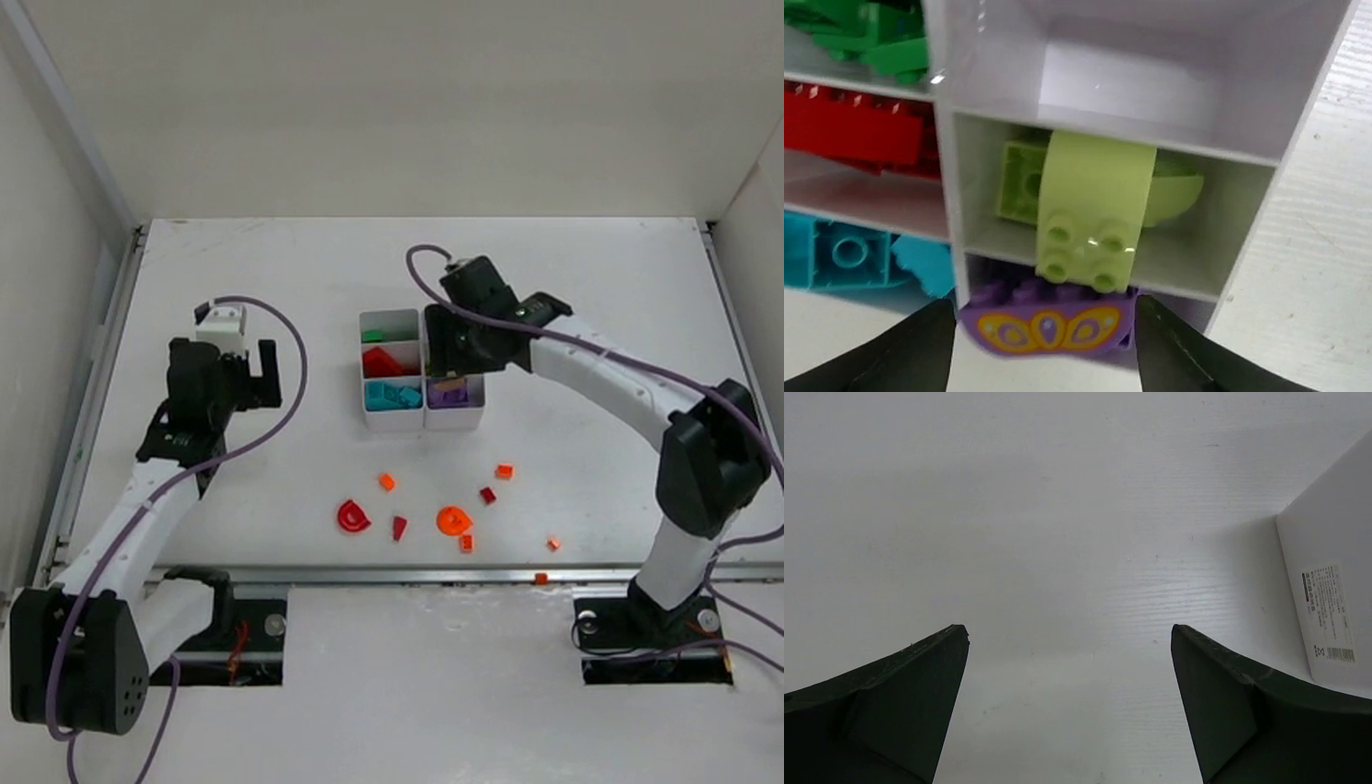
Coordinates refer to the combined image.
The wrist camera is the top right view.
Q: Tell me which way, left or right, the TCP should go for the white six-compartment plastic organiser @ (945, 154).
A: left
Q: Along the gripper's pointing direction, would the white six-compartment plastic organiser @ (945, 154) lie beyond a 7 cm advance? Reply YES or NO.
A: NO
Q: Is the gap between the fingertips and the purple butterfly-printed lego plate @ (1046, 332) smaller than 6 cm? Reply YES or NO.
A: YES
